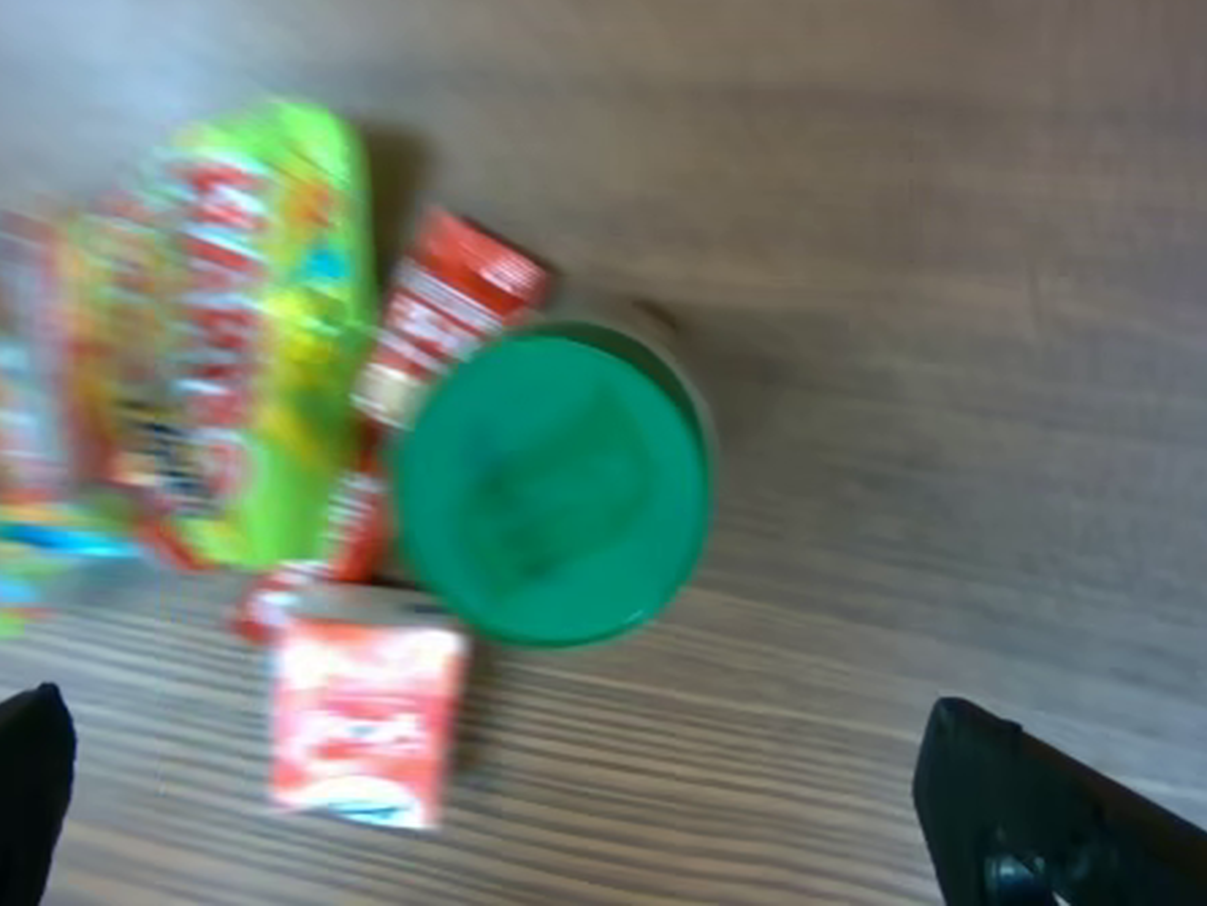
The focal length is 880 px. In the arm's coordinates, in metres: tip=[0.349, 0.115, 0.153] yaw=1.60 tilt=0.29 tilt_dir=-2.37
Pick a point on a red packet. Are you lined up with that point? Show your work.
Red packet: at (372, 646)
Spot straight below the gripper: (579, 503)
Error right in the picture ≈ -0.063 m
Error up in the picture ≈ -0.064 m
Picture right, in the arm's axes = (cos(yaw), sin(yaw)) = (cos(1.60), sin(1.60)) = (-0.029, 1.000)
Picture up, in the arm's axes = (-sin(yaw), cos(yaw)) = (-1.000, -0.029)
Move = error right × picture right + error up × picture up = -0.063 × (-0.029, 1.000) + (-0.064) × (-1.000, -0.029) = (0.066, -0.061) m
Target = tip + move = (0.349, 0.115) + (0.066, -0.061) = (0.415, 0.054) m
Length of the move = √(0.066² + (-0.061)²) = 0.090 m
Lined up (within 0.02 m)? 0.090 ≥ 0.02, so no
